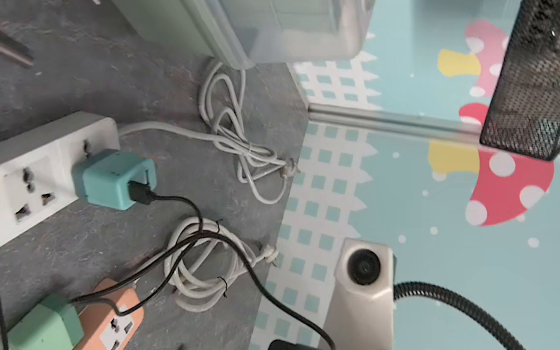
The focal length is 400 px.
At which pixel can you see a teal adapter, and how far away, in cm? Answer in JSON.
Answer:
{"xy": [110, 181], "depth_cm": 28.2}

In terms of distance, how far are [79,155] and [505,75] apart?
38.8 centimetres

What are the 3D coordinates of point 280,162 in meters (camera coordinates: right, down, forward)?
(0.000, -0.020, 0.621)

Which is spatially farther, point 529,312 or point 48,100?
point 529,312

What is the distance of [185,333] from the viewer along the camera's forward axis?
55.5 cm

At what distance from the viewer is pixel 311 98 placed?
931 mm

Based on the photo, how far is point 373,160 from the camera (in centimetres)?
90.7

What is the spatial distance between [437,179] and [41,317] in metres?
0.754

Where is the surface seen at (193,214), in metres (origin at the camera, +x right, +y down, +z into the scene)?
(-0.112, 0.046, 0.523)

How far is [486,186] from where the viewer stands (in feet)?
2.689

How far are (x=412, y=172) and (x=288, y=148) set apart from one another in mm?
276

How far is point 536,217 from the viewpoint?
2.544ft

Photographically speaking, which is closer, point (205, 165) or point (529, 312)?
point (205, 165)

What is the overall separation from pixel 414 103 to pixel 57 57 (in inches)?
27.41

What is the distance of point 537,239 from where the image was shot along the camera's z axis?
76.2 centimetres

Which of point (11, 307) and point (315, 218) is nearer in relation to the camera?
point (11, 307)

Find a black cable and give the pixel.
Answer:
(281, 304)

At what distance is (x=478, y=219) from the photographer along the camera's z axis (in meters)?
0.804

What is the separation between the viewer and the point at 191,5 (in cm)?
27.5
